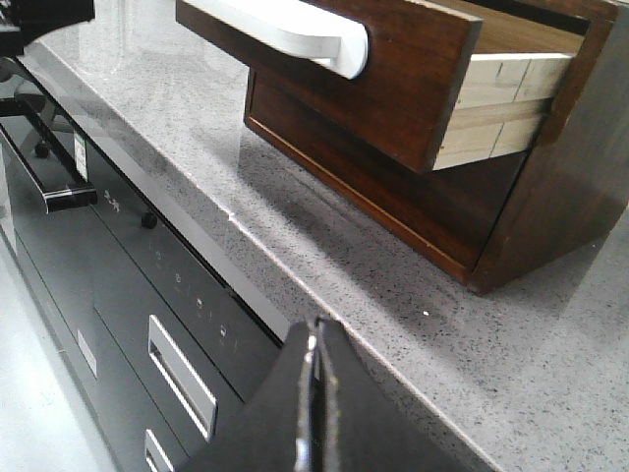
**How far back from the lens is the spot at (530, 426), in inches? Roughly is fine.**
About 11in.

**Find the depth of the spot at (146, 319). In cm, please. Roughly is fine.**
Depth: 64cm.

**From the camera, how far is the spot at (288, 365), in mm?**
Approximately 91mm.

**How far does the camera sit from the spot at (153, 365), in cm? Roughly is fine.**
66cm from the camera.

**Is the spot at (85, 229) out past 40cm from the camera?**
Yes

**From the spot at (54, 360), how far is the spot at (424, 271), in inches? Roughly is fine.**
Around 46in.

